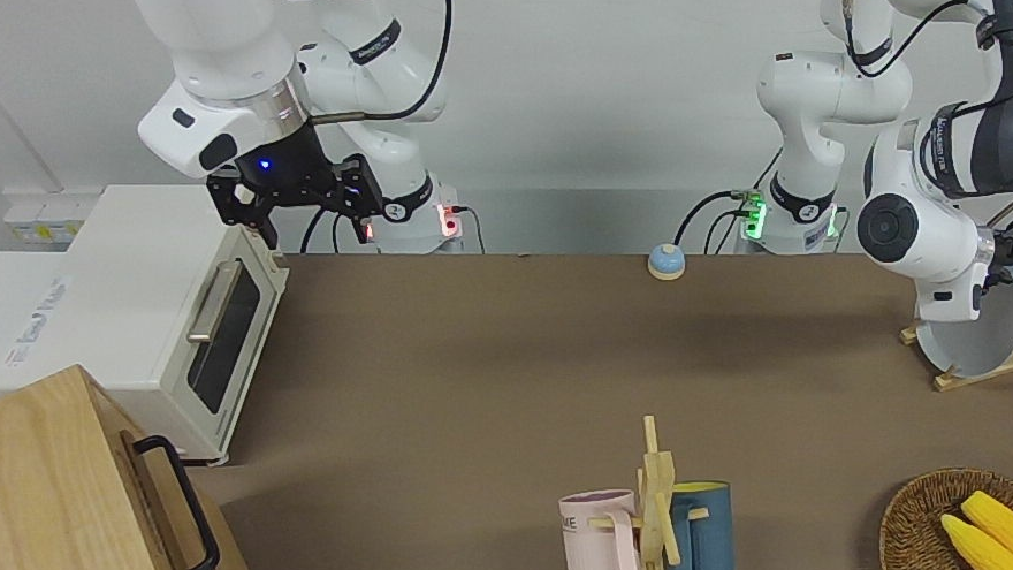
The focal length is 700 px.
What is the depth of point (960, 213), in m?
0.810
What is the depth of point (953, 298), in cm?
84.5
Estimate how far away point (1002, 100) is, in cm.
70.1
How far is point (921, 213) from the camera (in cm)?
73.5
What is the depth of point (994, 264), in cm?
86.4
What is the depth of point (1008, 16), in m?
0.715
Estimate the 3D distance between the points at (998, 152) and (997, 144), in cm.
0.8
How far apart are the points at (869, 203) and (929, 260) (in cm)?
9.0
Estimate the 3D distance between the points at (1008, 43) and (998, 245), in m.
0.242
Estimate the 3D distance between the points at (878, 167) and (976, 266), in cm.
16.9
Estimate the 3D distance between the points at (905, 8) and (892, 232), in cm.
28.5
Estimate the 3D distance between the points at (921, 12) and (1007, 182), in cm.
24.4
